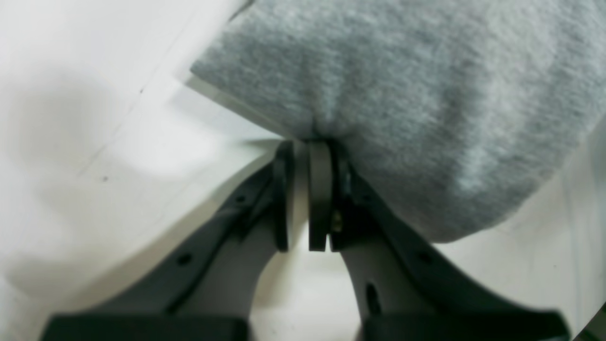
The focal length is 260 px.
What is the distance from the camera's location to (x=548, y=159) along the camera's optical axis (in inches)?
4.36

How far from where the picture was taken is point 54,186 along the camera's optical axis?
10.9 cm

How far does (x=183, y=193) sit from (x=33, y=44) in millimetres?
82

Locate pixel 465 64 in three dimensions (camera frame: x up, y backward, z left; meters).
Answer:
(0.043, -0.101, -0.062)

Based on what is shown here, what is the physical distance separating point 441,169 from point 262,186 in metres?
0.08

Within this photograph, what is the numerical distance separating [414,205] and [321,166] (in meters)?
0.05

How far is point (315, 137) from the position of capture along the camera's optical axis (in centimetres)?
11.2

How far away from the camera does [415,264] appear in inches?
2.36

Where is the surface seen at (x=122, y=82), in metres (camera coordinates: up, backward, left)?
(0.037, -0.103, 0.075)

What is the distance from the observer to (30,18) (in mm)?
98

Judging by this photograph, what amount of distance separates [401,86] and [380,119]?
0.049 feet

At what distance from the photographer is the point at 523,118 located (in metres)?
0.11

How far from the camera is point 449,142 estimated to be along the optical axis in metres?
0.11

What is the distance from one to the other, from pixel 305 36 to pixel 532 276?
17.1cm

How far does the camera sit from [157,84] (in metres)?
0.10

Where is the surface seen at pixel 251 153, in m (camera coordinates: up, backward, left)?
(0.009, -0.113, 0.025)

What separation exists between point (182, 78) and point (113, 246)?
81 mm

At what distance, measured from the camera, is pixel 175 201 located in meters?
0.11
